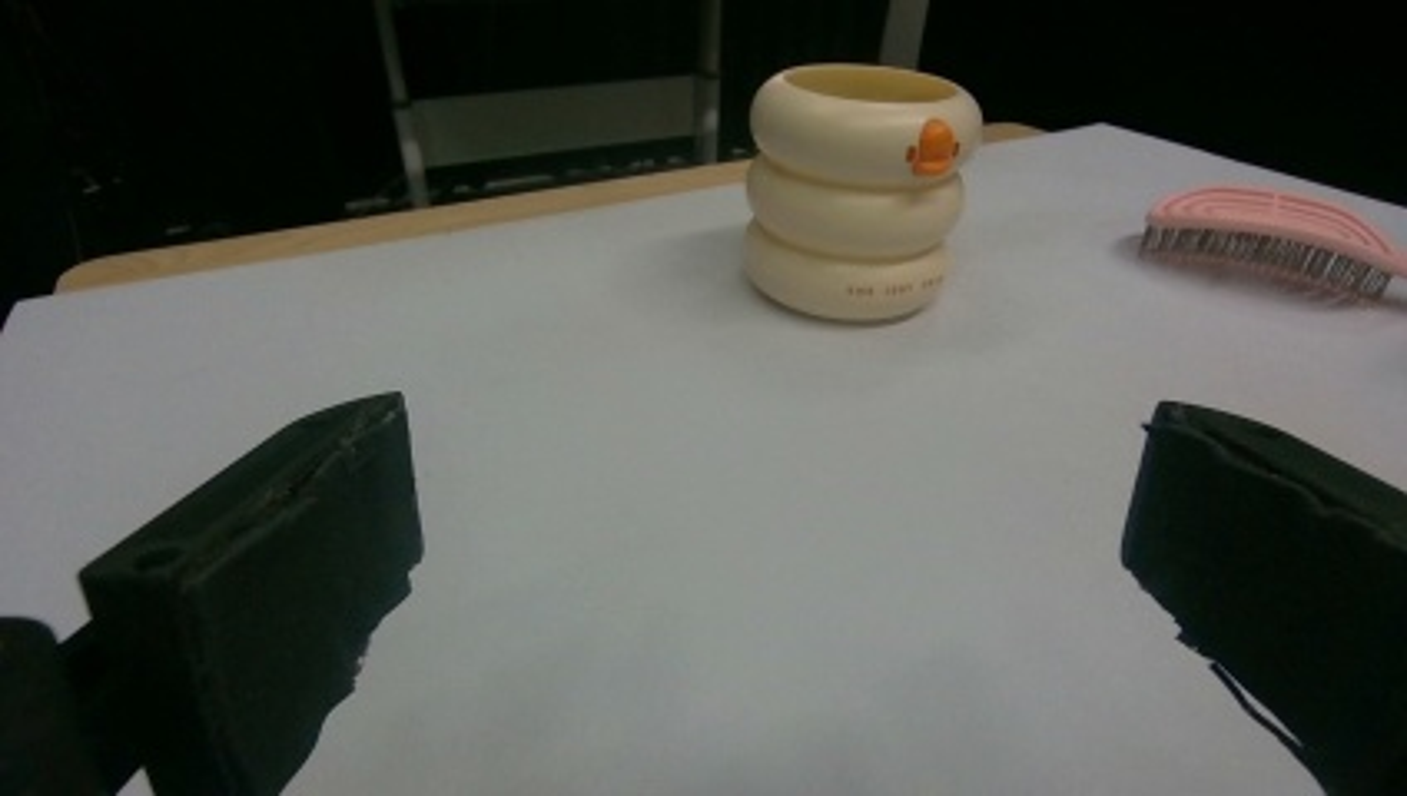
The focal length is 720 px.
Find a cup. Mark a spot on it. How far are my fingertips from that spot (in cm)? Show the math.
Where the fingertips would meet: at (764, 446), depth ≈ 11.4 cm
Cup: at (861, 164), depth ≈ 29.4 cm
Forward = object depth - fingertip depth = 29.4 - 11.4 = 18.0 cm
Right of the fingertips ≈ 5.5 cm
Down from the fingertips ≈ -10.3 cm
Straight-line distance = sqrt(forward^2 + right^2 + down^2) = sqrt(18.0^2 + 5.5^2 + (-10.3)^2) = 21.5 cm
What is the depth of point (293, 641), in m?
0.067
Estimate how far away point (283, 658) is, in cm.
6.6
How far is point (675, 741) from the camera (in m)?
0.173
